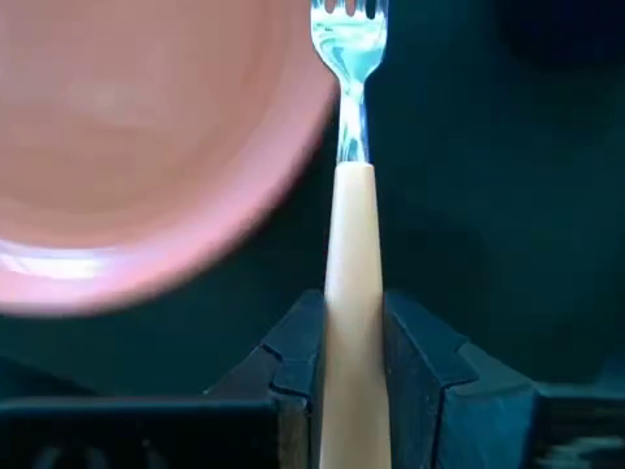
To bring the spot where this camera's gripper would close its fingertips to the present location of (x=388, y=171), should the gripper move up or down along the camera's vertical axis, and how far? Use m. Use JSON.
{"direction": "up", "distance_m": 0.046}

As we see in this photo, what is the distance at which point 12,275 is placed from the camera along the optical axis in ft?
0.580

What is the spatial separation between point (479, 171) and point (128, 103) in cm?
15.9

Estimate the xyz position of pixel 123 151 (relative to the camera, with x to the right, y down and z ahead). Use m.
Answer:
(-0.088, -0.038, 0.194)

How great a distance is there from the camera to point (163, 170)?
0.632 feet

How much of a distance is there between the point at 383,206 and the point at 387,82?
52 mm

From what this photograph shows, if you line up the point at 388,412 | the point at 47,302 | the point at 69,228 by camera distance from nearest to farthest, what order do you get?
the point at 388,412 < the point at 47,302 < the point at 69,228

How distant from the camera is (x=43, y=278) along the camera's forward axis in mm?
178

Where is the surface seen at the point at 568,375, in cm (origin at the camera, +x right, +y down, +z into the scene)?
(11.3, 6.2, 18.6)

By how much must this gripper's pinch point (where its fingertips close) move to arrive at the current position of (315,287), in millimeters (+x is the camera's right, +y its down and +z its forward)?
(-8, 5, 81)

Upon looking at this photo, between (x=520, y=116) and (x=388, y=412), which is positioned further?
(x=520, y=116)

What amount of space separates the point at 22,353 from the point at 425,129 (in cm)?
22.3

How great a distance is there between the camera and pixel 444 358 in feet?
0.225

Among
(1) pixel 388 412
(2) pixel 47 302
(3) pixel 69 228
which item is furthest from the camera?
(3) pixel 69 228

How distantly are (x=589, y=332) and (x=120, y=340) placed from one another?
0.215 m

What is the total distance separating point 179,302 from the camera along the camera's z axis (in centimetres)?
19.8

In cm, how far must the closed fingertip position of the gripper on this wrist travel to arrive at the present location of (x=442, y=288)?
9.1

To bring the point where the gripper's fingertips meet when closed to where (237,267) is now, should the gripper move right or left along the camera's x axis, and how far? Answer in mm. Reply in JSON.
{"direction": "left", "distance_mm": 43}

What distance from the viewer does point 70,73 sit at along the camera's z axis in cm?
19.2

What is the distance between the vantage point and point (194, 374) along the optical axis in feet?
0.657

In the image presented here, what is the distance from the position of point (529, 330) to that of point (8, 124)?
0.847 feet

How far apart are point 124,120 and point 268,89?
6.9 centimetres

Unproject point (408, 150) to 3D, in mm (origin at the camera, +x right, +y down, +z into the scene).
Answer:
(41, -36, 181)

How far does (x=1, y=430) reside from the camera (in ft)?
0.112

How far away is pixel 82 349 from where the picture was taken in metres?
0.206

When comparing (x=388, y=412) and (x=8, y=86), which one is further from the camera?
(x=8, y=86)

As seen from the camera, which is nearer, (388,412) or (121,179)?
(388,412)
